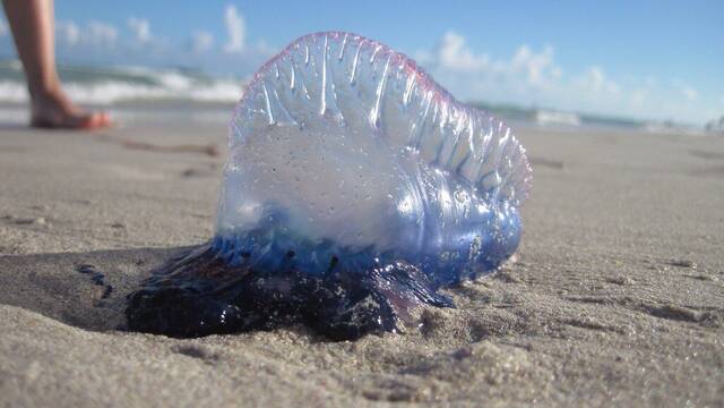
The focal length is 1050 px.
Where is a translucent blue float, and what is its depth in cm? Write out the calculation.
Position in the image: (344, 198)
Opposite edges: (127, 314), (497, 120)
Apparent size = √((497 - 127)² + (314 - 120)²) = 418 px
Physical size ≈ 16.0 cm
Depth = focal length · physical size / apparent size = 1050 · 16.0 / 418 = 40.2 cm
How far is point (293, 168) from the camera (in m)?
0.40
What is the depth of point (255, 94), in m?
0.41
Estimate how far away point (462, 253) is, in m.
0.42
